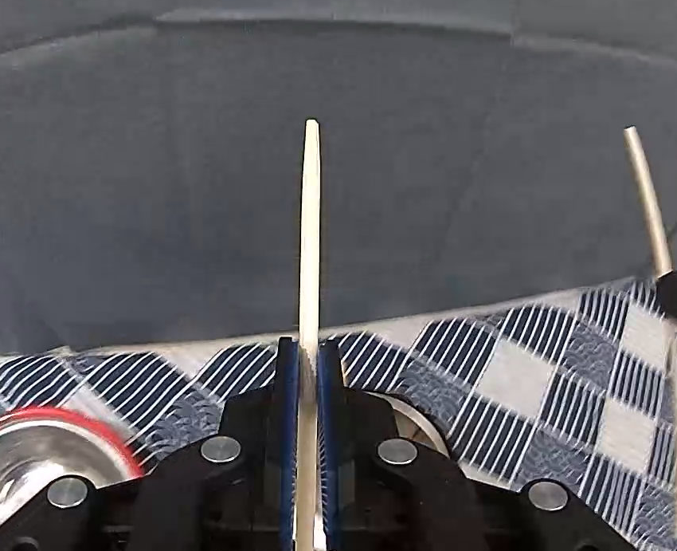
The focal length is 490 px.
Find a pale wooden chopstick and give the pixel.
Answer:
(310,233)

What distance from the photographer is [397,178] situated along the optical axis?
0.34 m

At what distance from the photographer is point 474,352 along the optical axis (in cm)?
49.8

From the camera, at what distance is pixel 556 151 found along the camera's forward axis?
35.8cm

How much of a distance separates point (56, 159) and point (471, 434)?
41.5 centimetres

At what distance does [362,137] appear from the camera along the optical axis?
12.11 inches

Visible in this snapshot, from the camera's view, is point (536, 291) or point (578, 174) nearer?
point (578, 174)

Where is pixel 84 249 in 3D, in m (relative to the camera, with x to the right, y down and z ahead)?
(-0.187, -0.017, 0.327)

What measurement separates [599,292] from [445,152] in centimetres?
36.1

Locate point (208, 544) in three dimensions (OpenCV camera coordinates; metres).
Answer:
(-0.019, 0.041, 0.064)

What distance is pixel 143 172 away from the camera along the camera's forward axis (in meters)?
0.29

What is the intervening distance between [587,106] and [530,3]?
0.11 meters

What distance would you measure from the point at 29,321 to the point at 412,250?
1.141 feet

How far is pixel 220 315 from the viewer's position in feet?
1.41

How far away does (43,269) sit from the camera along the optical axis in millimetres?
335

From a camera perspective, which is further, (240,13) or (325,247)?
(325,247)

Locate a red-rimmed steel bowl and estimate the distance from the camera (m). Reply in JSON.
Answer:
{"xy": [27, 480], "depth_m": 0.322}

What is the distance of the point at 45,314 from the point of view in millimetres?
377

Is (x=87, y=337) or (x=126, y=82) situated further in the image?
(x=87, y=337)
